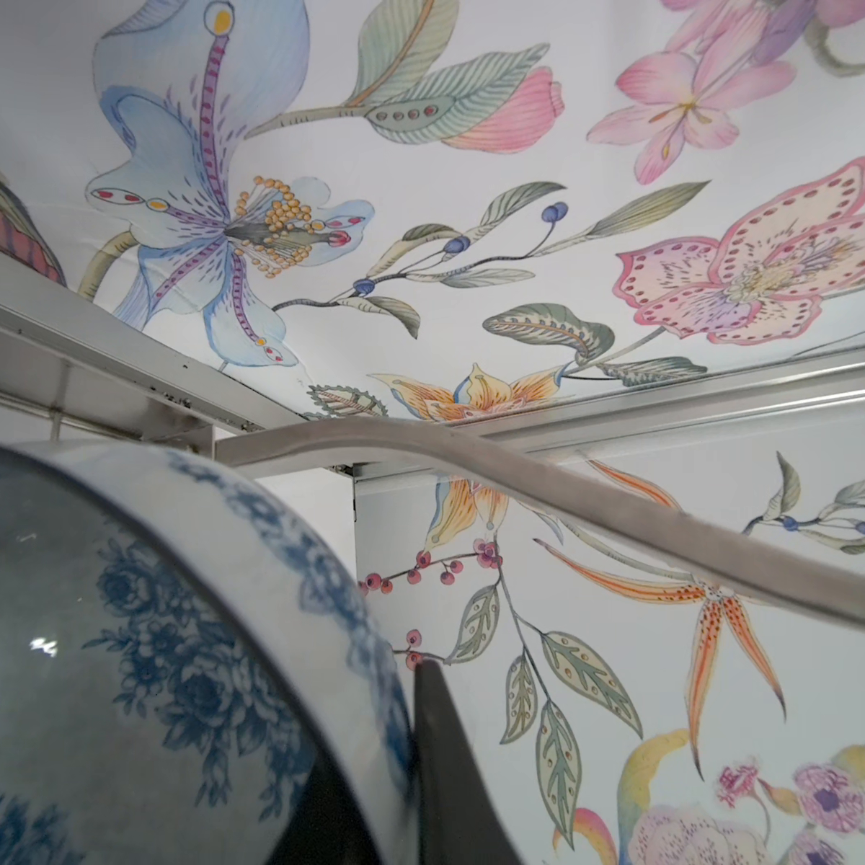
> On which side, left or right, of the fingers is the blue floral bowl near <62, 656>? Return JSON.
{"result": "left"}
> Distance from the jaw tips to the blue floral bowl near <62, 656> along the approach axis? (in cm) No need to be exact. Return JSON.
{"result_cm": 2}
